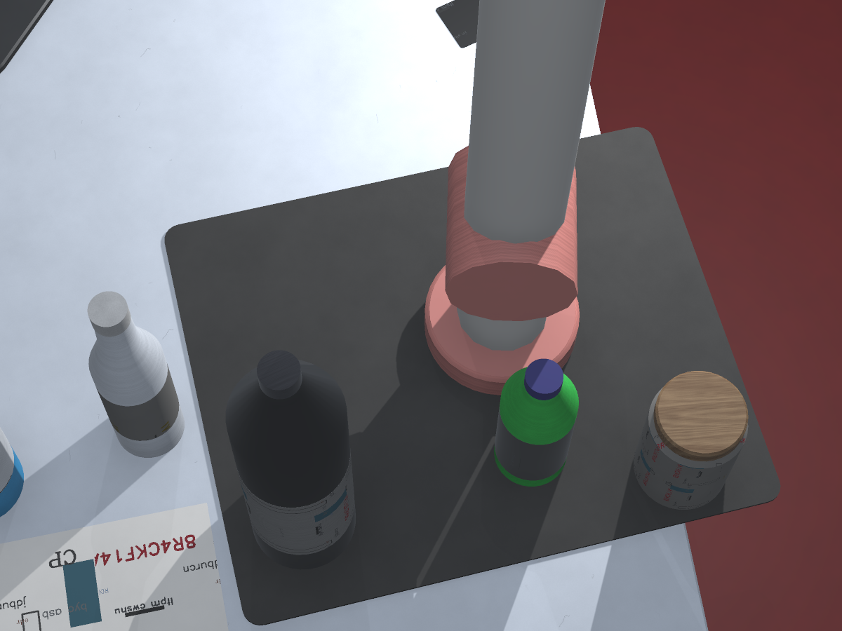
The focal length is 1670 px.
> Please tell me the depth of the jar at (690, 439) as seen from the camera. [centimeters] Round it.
132 cm
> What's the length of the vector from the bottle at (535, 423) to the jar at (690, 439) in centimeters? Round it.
12 cm
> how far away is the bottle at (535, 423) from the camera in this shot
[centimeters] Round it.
132 cm
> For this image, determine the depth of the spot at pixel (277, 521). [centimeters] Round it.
129 cm
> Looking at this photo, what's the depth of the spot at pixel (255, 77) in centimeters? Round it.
162 cm
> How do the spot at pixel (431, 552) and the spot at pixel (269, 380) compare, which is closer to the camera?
the spot at pixel (269, 380)
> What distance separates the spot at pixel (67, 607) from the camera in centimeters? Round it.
138 cm
